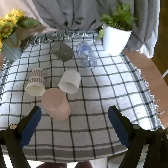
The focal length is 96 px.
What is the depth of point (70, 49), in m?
0.421
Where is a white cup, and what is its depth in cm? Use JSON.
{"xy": [70, 82], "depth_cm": 30.0}
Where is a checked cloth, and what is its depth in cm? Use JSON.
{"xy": [104, 86], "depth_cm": 36.4}
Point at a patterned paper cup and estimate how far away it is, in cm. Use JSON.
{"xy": [35, 83], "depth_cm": 30.2}
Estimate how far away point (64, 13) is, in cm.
43.3
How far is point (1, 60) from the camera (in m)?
0.498
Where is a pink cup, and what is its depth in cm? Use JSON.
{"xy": [56, 104], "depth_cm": 22.0}
